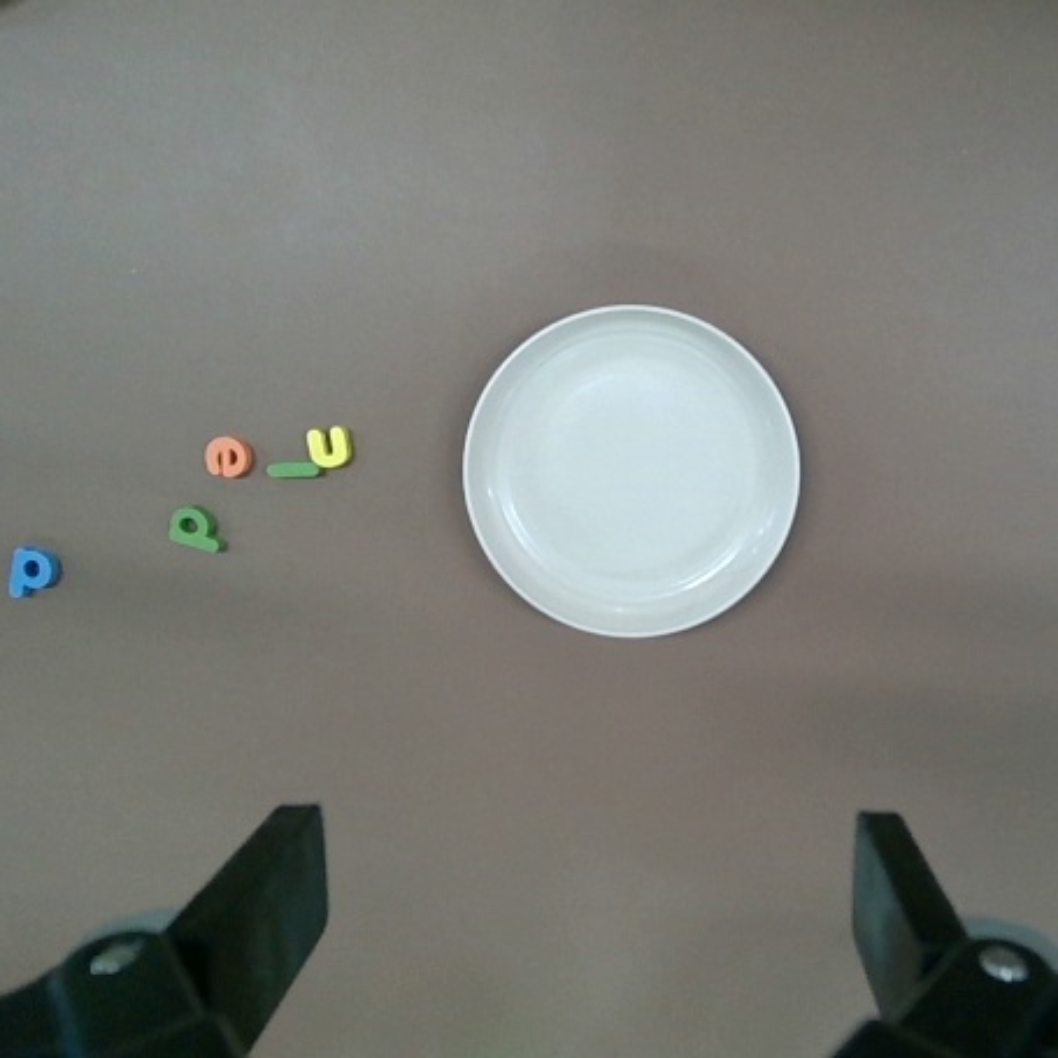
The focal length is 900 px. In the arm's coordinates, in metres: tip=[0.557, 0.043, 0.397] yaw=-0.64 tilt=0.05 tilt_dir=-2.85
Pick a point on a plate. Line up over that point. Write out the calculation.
Plate: at (633, 454)
Where the gripper would land: (650, 502)
Error right in the image ≈ -0.009 m
Error up in the image ≈ 0.029 m
Image right, in the arm's axes = (cos(yaw), sin(yaw)) = (cos(-0.64), sin(-0.64)) = (0.802, -0.597)
Image up, in the arm's axes = (-sin(yaw), cos(yaw)) = (0.597, 0.802)
Move = error right * image right + error up * image up = -0.009 * (0.802, -0.597) + 0.029 * (0.597, 0.802) = (0.010, 0.029) m
Goal = tip + move = (0.557, 0.043) + (0.010, 0.029) = (0.567, 0.072) m
Distance to move = sqrt(0.010^2 + 0.029^2) = 0.031 m
Lined up before moving (within 0.02 m)? 0.031 >= 0.02, so no
